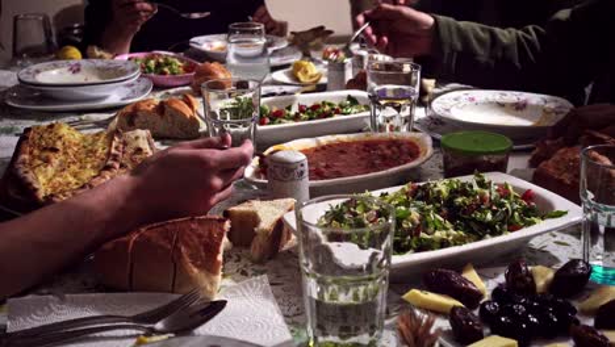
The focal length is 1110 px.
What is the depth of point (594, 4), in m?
2.095
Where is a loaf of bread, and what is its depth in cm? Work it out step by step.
Position in the image: (166, 256)
Edge pixels: (95, 268), (222, 247)
Size in the image = √((222 - 95)² + (268 - 247)²) = 129 px
Actual size ≈ 14.1 cm
Depth = focal length · actual size / size in the image = 1110 · 14.1 / 129 = 121.3 cm
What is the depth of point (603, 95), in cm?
216.9
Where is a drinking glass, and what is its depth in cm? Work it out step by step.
Position in the image: (393, 93)
Edge pixels: (390, 132), (394, 59)
Size in the image = √((394 - 390)² + (132 - 59)²) = 73 px
Actual size ≈ 11.2 cm
Depth = focal length · actual size / size in the image = 1110 · 11.2 / 73 = 170.3 cm
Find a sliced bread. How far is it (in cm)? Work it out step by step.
Position in the image: (162, 117)
Edge pixels: (117, 117), (197, 117)
Size in the image = 197 - 117 = 80 px
Actual size ≈ 12.7 cm
Depth = focal length · actual size / size in the image = 1110 · 12.7 / 80 = 176.2 cm
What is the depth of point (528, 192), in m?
1.372
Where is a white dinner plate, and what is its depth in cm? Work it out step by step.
Position in the image: (481, 246)
Edge pixels: (295, 230), (581, 212)
Size in the image = √((581 - 295)² + (230 - 212)²) = 287 px
Actual size ≈ 32.0 cm
Depth = focal length · actual size / size in the image = 1110 · 32.0 / 287 = 123.8 cm
